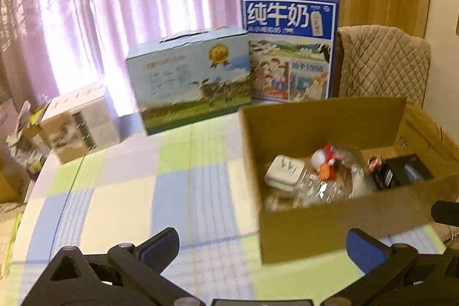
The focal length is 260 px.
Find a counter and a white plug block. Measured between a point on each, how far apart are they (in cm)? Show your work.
Counter: pixel (108, 197), depth ≈ 43.2 cm
White plug block: pixel (283, 172), depth ≈ 42.3 cm
Difference across the image ≈ 33.7 cm
Depth difference = 43.2 - 42.3 = 0.9 cm
Total distance = √(difference across the image² + depth difference²) = √(33.7² + 0.9²) = 33.7 cm
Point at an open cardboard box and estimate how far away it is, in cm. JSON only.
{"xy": [325, 227], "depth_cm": 29.3}
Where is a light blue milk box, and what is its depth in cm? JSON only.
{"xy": [189, 78], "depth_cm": 52.1}
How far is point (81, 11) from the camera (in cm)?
91.4
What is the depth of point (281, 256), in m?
0.329
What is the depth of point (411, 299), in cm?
5.6
